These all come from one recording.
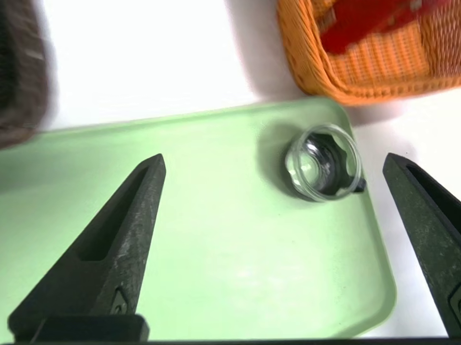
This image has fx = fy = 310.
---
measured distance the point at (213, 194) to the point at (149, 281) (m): 0.10
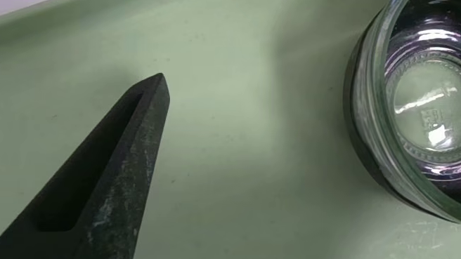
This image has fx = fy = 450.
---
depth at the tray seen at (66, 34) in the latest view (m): 0.16
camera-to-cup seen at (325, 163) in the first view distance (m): 0.33
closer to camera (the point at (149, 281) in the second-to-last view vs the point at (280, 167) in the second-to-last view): point at (149, 281) in the second-to-last view
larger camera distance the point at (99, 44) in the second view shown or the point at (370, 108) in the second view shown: point at (99, 44) in the second view shown
